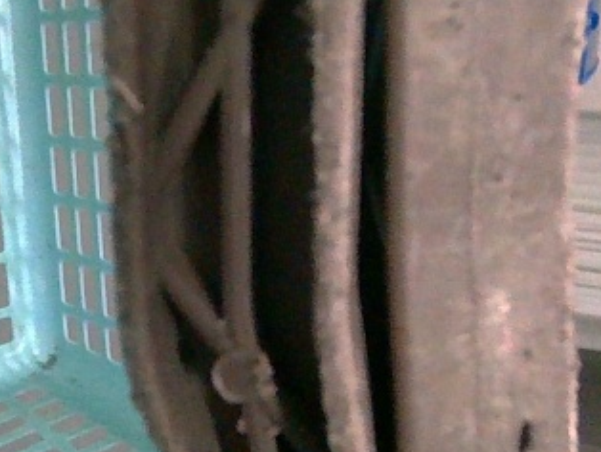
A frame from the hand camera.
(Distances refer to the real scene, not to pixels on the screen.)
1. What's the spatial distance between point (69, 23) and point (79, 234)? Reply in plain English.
Just about 3.6 in.
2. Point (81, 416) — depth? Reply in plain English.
13.3 in from the camera.
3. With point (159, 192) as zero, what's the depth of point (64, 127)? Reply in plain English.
That's about 9.7 in.
